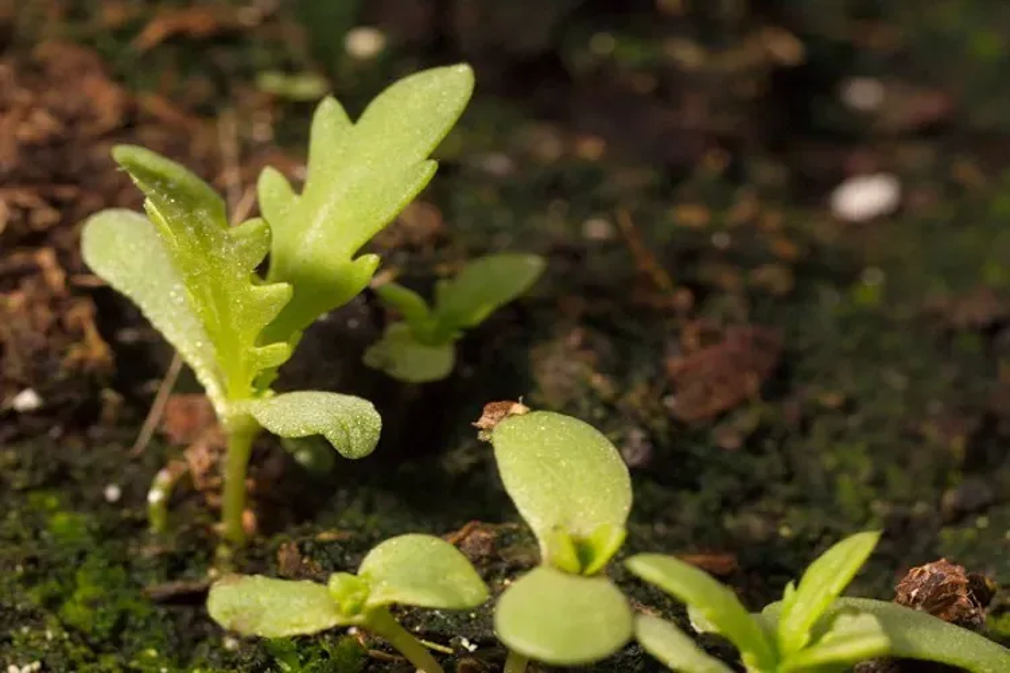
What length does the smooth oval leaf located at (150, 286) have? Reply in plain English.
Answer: I make the smooth oval leaf located at (150, 286) about 1.3 centimeters.
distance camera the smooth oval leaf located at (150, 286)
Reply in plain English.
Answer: Depth: 10.1 centimeters.
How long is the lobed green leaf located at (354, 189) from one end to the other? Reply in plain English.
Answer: That's around 1.8 centimeters.
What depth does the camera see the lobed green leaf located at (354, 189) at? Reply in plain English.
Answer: The lobed green leaf located at (354, 189) sits about 9.7 centimeters away.
